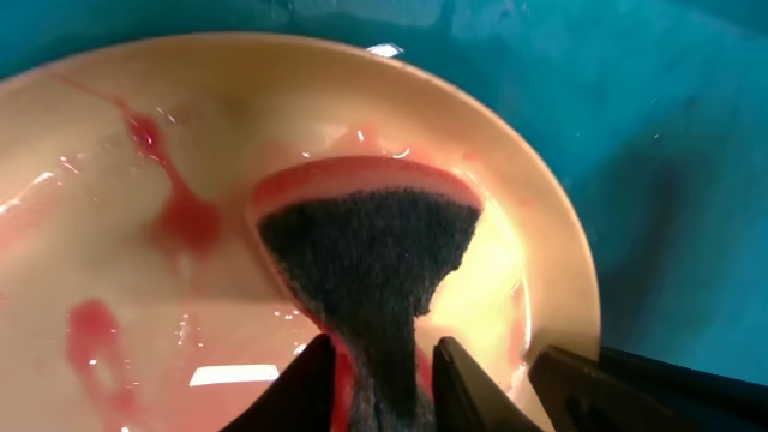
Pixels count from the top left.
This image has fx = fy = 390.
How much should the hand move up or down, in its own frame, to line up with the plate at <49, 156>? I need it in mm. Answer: 47 mm up
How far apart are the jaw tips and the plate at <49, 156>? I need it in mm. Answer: 88 mm
